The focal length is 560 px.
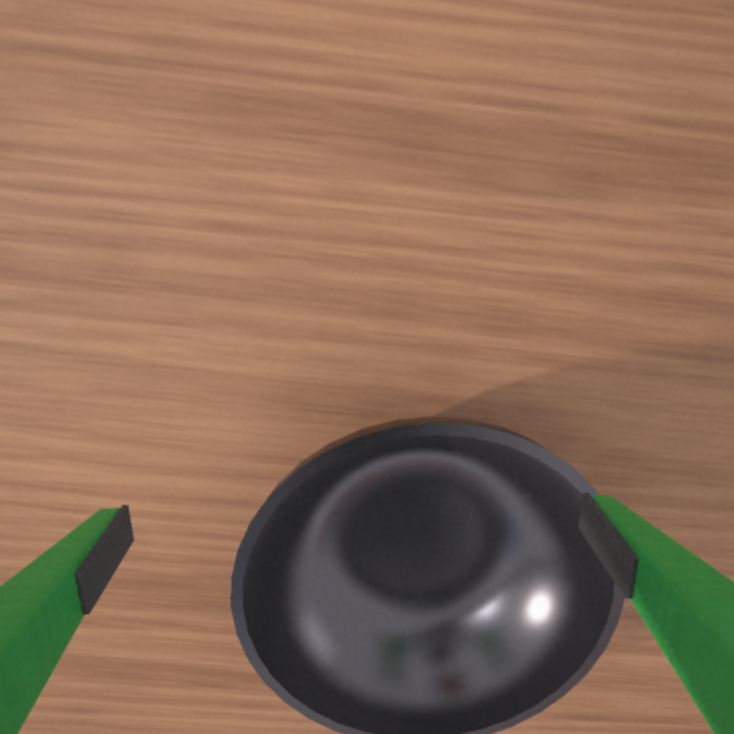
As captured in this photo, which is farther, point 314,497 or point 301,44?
point 314,497

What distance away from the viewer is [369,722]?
15.8 centimetres

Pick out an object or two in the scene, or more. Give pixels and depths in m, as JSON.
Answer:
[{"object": "bowl", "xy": [423, 583], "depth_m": 0.172}]

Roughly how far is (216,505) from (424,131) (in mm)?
118

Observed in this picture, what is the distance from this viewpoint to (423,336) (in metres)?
0.150

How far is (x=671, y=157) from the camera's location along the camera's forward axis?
13.7 centimetres

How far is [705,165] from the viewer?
13.8 centimetres

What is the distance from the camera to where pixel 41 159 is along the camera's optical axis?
0.132 m

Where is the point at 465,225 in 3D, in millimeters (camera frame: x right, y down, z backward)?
(25, -36, -140)

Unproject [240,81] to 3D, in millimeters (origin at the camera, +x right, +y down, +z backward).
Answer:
(-29, -66, -128)

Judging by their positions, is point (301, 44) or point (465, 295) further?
point (465, 295)

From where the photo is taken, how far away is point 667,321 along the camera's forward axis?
15.1 centimetres

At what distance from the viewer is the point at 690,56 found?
5.10 inches

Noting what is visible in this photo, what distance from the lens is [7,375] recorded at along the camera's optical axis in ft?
0.491

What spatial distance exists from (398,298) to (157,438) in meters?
0.078

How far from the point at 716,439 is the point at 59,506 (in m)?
0.193

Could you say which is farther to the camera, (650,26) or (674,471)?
(674,471)

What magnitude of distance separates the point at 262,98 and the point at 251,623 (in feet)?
0.428
